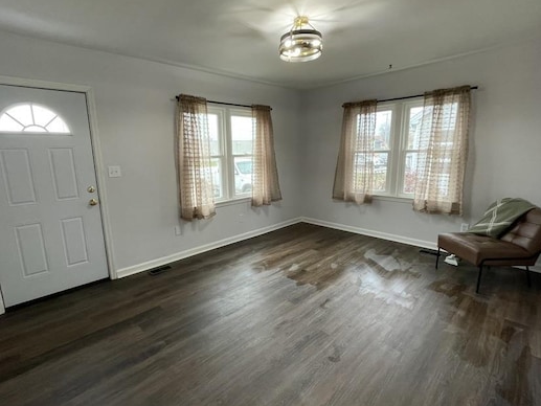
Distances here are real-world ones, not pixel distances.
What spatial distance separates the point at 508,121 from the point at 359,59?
1784mm

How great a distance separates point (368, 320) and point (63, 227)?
3013 millimetres

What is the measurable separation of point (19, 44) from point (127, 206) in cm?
171

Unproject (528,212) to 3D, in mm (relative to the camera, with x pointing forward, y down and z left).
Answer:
(2986, 104, -2595)

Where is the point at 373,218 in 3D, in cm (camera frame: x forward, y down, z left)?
(451, 25, -161)

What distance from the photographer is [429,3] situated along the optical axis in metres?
2.12

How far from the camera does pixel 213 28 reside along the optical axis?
2356mm

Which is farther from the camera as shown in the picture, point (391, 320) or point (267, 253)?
point (267, 253)

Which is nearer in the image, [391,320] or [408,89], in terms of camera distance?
[391,320]

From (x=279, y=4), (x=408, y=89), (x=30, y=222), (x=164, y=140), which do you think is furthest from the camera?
(x=408, y=89)

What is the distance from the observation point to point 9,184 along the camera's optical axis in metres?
2.29

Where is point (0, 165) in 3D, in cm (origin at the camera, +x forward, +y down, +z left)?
(223, -32, 236)

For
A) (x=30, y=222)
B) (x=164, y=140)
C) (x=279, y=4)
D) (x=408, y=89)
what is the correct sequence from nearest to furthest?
(x=279, y=4), (x=30, y=222), (x=164, y=140), (x=408, y=89)

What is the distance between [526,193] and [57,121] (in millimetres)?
4957

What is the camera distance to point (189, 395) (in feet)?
5.21

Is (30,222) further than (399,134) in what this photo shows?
No

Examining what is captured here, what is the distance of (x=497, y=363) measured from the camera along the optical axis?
190 cm

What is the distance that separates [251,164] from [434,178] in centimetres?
253

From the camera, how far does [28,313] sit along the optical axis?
2339mm

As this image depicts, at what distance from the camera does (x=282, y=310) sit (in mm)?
2458

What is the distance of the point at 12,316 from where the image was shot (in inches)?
90.0

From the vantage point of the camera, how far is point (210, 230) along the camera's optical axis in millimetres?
3951

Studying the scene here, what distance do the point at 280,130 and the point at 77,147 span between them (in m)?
3.09
